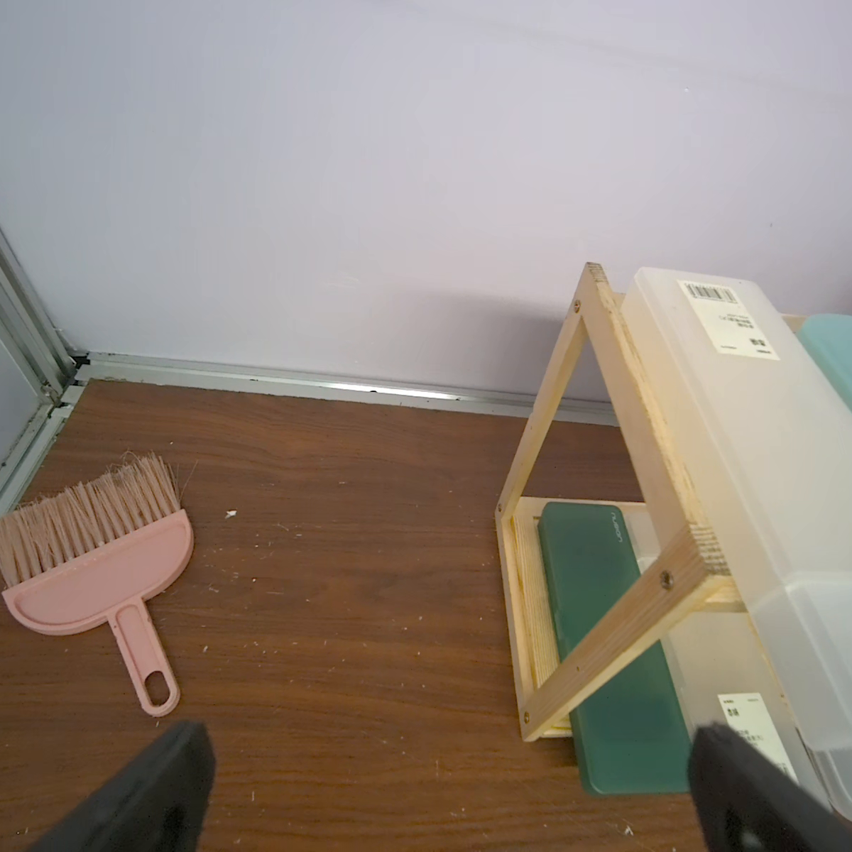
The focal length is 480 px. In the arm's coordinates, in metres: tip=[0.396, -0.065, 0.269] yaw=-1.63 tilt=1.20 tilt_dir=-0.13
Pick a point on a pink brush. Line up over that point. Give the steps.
Pink brush: at (94, 576)
Going straight down, the gripper lands at: (376, 844)
Gap right in the picture ≈ -0.218 m
Gap up in the picture ≈ 0.140 m
Picture right, in the arm's axes = (cos(yaw), sin(yaw)) = (cos(-1.63), sin(-1.63)) = (-0.059, -0.998)
Picture up, in the arm's axes = (-sin(yaw), cos(yaw)) = (0.998, -0.059)
Move = gap right × picture right + gap up × picture up = -0.218 × (-0.059, -0.998) + 0.140 × (0.998, -0.059) = (0.153, 0.209) m
New position = tip + move = (0.396, -0.065) + (0.153, 0.209) = (0.549, 0.144) m
Distance to move = √(0.153² + 0.209²) = 0.259 m
Lined up before moving (within 0.02 m)? 0.259 ≥ 0.02, so no
